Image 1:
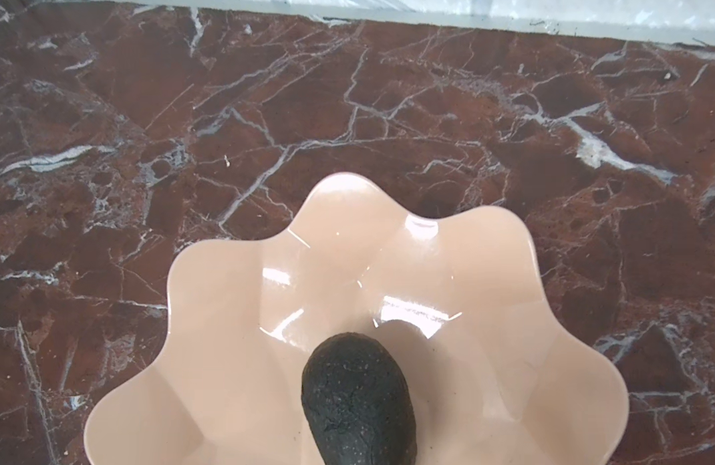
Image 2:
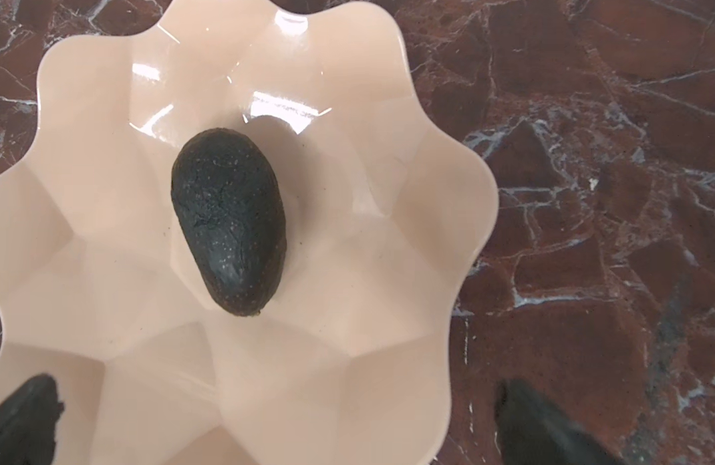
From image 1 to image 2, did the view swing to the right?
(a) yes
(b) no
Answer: a
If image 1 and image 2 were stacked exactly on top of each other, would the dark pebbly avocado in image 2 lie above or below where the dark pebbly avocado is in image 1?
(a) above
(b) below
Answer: a
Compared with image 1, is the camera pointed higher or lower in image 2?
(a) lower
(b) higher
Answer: a
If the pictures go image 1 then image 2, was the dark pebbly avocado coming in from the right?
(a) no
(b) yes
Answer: b
